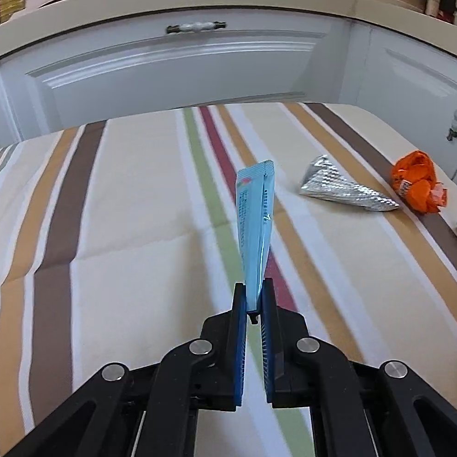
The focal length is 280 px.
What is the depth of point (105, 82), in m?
0.438
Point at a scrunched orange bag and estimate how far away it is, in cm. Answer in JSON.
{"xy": [413, 172], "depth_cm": 20.3}
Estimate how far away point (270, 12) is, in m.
0.479
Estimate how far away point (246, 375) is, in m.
0.121
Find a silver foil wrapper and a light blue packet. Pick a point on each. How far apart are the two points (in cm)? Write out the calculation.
Silver foil wrapper: at (324, 183), depth ≈ 20.5 cm
Light blue packet: at (254, 183), depth ≈ 14.8 cm
Gap in the image plane ≈ 5.3 cm
Depth gap = 20.5 − 14.8 = 5.7 cm
Total distance = √(gap in the image plane² + depth gap²) = √(5.3² + 5.7²) = 7.8 cm
